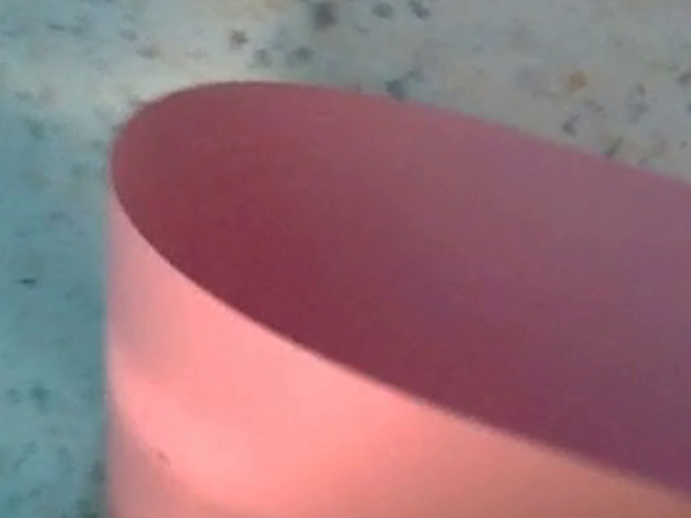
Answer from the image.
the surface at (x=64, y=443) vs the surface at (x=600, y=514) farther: The surface at (x=64, y=443).
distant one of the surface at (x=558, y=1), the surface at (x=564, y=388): The surface at (x=558, y=1).
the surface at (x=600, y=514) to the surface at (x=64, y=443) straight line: 3.5 in.
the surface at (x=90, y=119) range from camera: 5.2 in.
